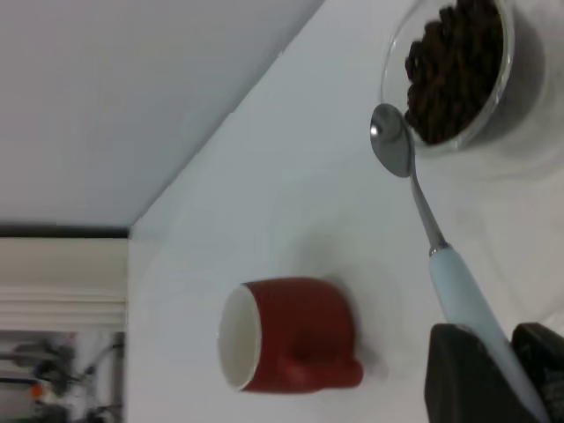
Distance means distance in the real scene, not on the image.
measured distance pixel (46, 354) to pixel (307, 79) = 192 cm
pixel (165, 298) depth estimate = 83 cm
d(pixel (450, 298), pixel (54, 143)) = 70 cm
